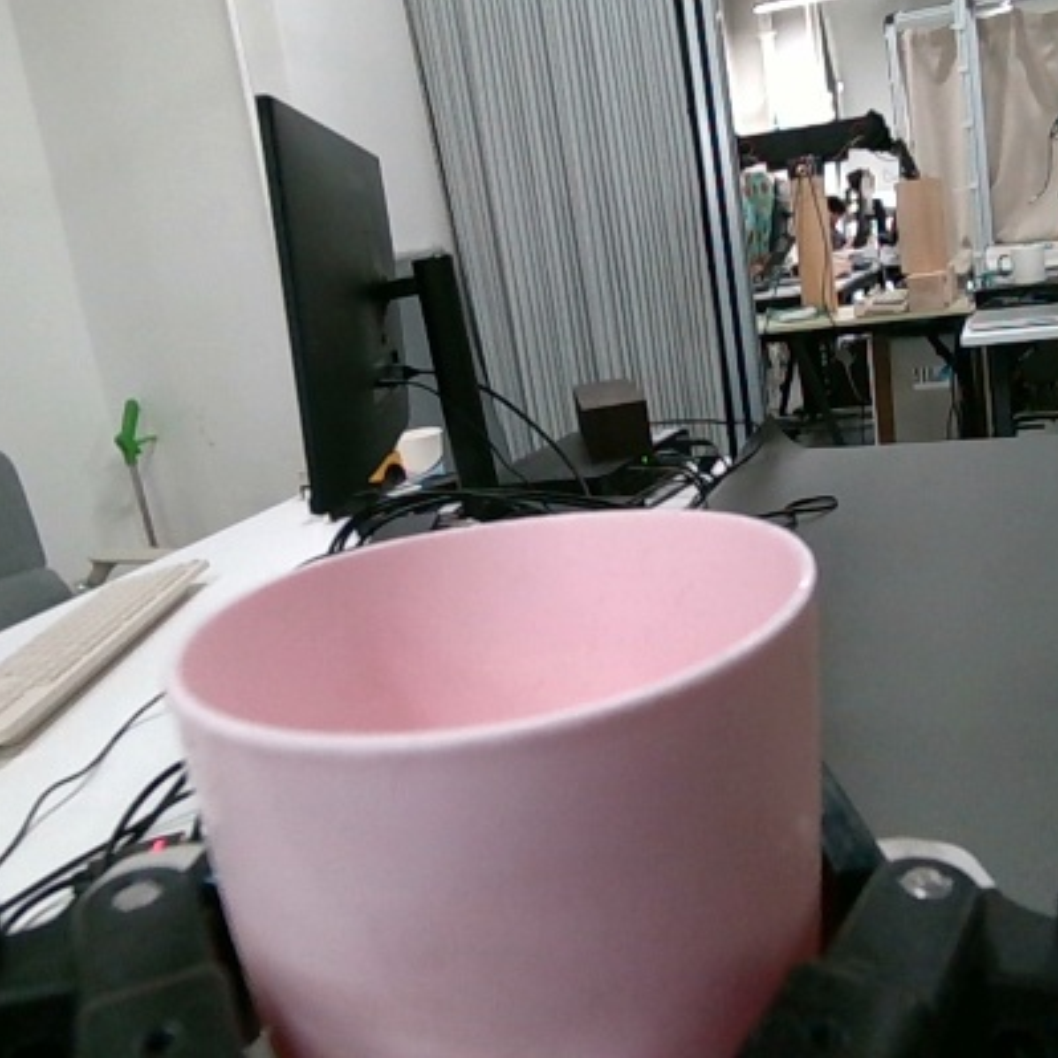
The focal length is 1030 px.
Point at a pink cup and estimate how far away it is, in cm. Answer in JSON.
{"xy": [505, 759], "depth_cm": 7.9}
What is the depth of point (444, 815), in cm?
8.0
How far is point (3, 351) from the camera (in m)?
2.35
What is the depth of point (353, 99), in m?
2.45
